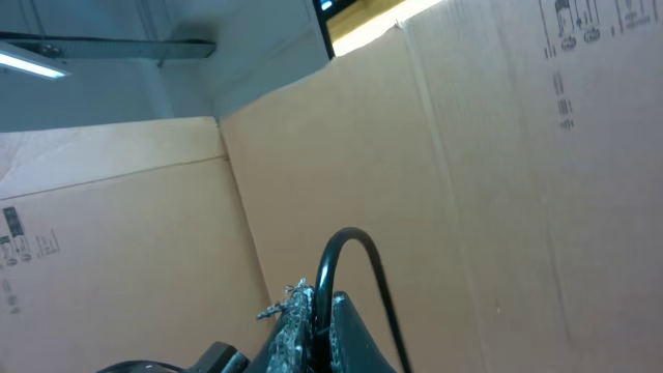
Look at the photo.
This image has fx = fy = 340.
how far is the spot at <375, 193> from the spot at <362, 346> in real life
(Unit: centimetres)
approx. 65.5 cm

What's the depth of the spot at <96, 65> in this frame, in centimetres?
approx. 355.7 cm

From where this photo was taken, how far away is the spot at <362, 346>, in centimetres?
approx. 6.2 cm

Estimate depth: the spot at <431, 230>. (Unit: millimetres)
approx. 639 mm

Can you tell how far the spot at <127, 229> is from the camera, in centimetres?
approx. 90.2 cm

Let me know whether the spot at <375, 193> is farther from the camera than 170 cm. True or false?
false

